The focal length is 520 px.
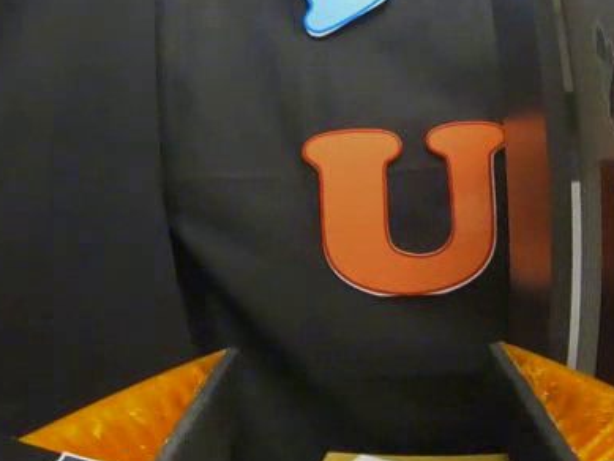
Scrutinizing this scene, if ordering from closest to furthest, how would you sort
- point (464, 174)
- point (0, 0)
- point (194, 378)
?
point (194, 378) < point (0, 0) < point (464, 174)

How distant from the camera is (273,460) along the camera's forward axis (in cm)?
100.7

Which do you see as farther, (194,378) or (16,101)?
(16,101)

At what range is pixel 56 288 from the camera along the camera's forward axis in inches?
27.36

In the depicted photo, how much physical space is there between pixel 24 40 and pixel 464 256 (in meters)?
0.805

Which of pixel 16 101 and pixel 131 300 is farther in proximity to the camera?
pixel 131 300

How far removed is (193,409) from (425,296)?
778 millimetres

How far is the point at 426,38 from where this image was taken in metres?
0.778

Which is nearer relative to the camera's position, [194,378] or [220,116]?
[194,378]

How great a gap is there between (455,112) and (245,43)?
406 mm

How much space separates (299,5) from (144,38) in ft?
0.962

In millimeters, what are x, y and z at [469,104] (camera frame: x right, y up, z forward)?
(271, 234, 787)

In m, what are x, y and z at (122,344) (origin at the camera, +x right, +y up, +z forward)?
(-0.312, -0.228, 0.799)

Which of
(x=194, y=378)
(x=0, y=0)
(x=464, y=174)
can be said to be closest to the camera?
(x=194, y=378)

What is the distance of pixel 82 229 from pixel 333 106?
480 millimetres

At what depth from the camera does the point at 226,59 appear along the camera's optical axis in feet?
2.844

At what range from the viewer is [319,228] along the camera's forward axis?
0.884m

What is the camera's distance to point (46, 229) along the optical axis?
68.3 cm

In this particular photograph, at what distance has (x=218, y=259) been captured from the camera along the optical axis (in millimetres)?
926

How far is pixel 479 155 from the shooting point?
0.795m

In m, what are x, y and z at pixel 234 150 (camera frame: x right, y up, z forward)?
(-0.132, 0.158, 0.891)

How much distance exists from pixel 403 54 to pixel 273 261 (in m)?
0.473

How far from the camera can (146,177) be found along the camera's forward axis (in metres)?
0.853
